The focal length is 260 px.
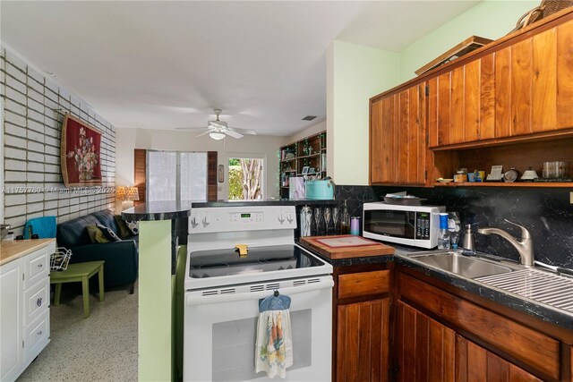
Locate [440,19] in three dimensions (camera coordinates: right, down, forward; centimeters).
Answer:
(115, -128, 196)

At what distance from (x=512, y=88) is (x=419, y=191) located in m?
1.06

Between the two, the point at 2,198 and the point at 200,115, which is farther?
the point at 200,115

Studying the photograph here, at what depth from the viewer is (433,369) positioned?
1388 millimetres

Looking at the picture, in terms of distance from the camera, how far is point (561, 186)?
1.21m

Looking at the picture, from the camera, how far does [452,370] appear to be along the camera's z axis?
1.28m

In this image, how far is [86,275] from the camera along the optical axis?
267cm

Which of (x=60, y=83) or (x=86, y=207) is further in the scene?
(x=86, y=207)

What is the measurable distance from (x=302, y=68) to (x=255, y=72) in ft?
1.72

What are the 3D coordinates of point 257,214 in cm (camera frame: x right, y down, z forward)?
(-21, 17, 191)

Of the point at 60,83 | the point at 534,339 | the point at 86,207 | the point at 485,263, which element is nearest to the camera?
the point at 534,339

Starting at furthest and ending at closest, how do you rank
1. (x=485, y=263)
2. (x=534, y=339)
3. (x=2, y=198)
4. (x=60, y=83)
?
(x=60, y=83) → (x=2, y=198) → (x=485, y=263) → (x=534, y=339)

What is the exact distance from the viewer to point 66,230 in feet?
9.97

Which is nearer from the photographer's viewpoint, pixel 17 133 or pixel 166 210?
pixel 166 210

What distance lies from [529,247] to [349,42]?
1.96 metres

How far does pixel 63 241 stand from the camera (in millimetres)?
2988

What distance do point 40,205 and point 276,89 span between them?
2.98 m

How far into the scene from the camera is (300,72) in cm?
292

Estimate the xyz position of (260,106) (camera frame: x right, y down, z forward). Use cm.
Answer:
(-42, -135, 418)

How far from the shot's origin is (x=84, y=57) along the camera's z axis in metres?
2.56

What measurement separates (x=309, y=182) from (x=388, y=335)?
4.14 ft

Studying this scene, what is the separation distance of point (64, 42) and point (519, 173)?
3.56 metres

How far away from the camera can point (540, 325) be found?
979 millimetres
